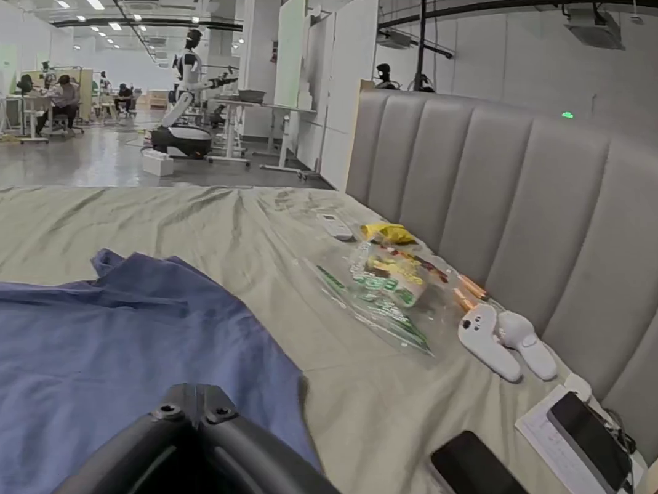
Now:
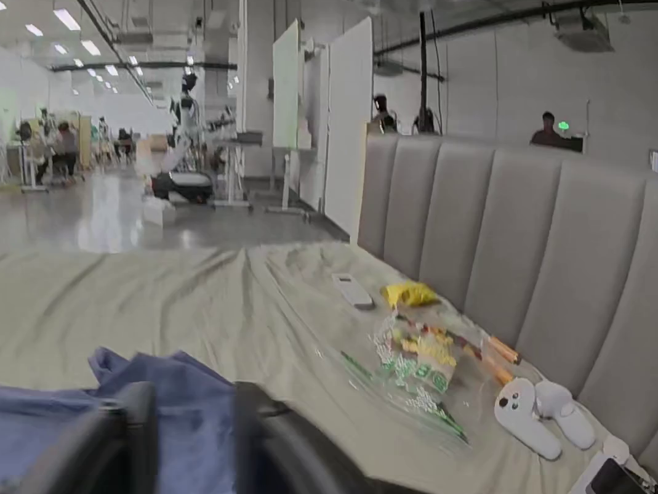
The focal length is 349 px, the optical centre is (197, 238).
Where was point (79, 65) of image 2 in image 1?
[82, 20]
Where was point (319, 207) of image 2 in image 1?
[315, 168]
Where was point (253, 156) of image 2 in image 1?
[253, 115]
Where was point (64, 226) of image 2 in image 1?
[62, 176]
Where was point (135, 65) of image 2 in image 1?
[138, 22]
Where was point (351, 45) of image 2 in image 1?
[356, 13]
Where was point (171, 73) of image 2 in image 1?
[175, 31]
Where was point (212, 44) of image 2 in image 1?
[218, 4]
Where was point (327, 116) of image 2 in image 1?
[329, 81]
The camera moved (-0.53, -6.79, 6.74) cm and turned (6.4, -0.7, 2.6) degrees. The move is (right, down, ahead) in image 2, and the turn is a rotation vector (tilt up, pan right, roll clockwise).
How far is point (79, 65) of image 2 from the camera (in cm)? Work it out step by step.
In image 1: (82, 20)
Lens distortion: too large to triangulate
Estimated depth ~ 636.9 cm
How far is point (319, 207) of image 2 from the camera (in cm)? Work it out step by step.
In image 1: (315, 168)
Lens distortion: too large to triangulate
Estimated depth ~ 347.8 cm
